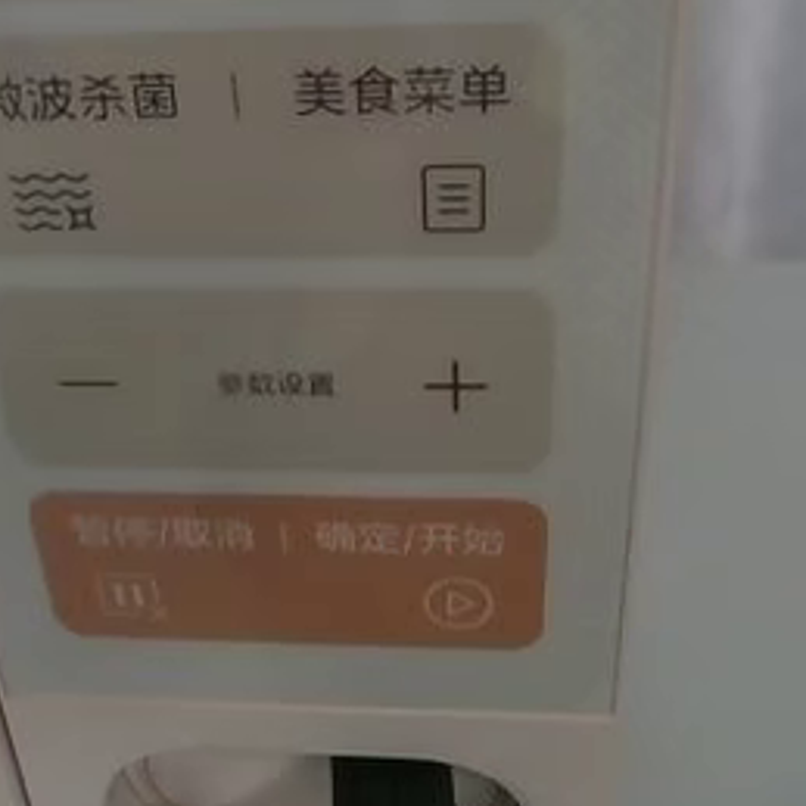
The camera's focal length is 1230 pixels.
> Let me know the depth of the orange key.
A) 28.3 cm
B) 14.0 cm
B) 14.0 cm
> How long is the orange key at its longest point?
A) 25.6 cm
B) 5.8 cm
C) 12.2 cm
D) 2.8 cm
B) 5.8 cm
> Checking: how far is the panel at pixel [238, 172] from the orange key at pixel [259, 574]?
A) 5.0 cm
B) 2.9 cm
A) 5.0 cm
